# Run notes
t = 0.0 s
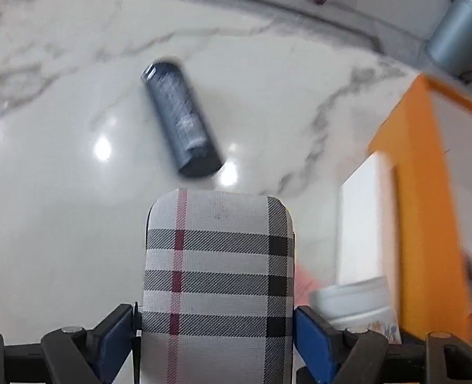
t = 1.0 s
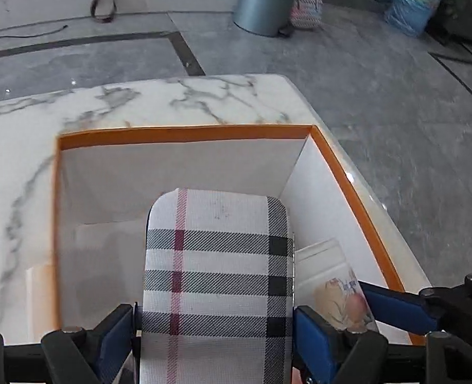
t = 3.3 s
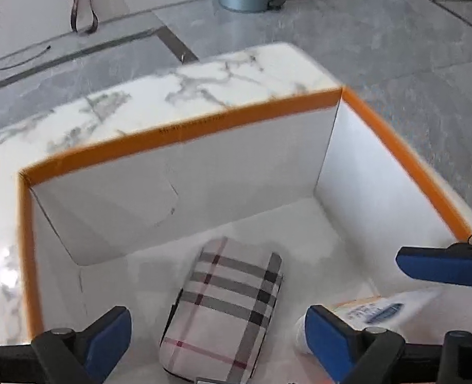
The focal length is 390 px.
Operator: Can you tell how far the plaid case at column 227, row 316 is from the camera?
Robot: I'd estimate 23.3 cm.
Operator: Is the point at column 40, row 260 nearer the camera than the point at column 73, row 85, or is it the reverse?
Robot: The point at column 40, row 260 sits closer.
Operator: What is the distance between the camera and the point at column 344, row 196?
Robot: About 28.0 cm from the camera.
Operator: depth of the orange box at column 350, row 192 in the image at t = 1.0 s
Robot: I'd estimate 27.9 cm.
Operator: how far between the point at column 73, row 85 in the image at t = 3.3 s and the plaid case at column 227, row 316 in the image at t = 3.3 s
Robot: Roughly 110.6 cm.
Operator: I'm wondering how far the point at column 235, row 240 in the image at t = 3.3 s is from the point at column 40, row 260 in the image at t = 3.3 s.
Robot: Just about 15.4 cm.
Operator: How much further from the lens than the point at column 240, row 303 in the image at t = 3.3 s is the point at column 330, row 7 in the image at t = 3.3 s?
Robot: It's 131.4 cm farther away.
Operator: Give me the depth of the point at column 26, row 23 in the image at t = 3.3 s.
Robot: Estimated at 122.3 cm.
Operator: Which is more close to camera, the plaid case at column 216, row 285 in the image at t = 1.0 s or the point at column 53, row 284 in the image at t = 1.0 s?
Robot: Closer: the plaid case at column 216, row 285 in the image at t = 1.0 s
